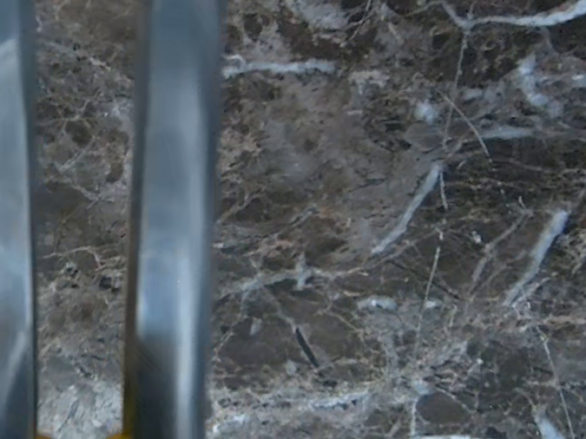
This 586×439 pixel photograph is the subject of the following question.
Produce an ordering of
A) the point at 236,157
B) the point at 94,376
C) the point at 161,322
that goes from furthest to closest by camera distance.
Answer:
the point at 236,157
the point at 94,376
the point at 161,322

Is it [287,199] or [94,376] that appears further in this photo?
[287,199]

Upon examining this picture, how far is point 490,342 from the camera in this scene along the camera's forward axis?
0.27 m

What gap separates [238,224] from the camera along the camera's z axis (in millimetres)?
236

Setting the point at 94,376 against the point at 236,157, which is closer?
the point at 94,376

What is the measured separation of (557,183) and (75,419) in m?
0.21

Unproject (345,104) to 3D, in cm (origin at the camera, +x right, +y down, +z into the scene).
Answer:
(1.7, -4.1, 25.4)

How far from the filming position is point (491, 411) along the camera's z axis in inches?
10.75

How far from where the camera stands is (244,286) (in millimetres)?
237

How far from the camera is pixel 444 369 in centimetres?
26.6

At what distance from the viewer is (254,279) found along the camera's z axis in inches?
9.38

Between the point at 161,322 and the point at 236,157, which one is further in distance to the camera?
the point at 236,157

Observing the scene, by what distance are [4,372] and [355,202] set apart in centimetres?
20.5

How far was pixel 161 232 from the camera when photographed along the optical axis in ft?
0.21

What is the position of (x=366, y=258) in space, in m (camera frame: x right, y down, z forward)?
(0.025, 0.015, 0.256)

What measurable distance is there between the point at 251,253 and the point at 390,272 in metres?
0.06

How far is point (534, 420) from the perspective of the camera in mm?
279

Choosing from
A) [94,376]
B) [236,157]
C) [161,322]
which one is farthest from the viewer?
[236,157]

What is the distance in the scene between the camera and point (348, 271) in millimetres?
253

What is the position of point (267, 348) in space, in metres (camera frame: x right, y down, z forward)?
(-0.011, 0.047, 0.240)

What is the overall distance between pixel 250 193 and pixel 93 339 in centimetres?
8.1

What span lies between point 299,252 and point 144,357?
181 mm
